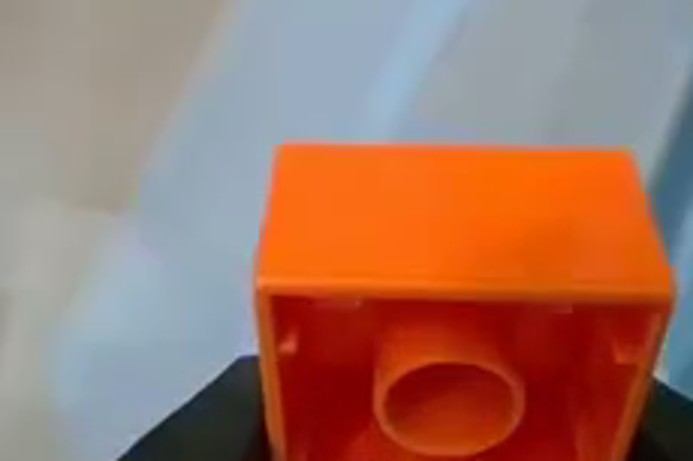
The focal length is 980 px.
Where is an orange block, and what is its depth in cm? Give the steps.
Location: (462, 260)
Edge pixels: (266, 418), (633, 426)
Size in pixels = √((633 - 266)² + (426 - 418)²) = 367 px
True size ≈ 3.0 cm
Depth = focal length × true size / size in pixels = 980 × 3.0 / 367 = 8.0 cm
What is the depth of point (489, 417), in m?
0.08
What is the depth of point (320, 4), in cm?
23.1
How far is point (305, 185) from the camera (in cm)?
8.6
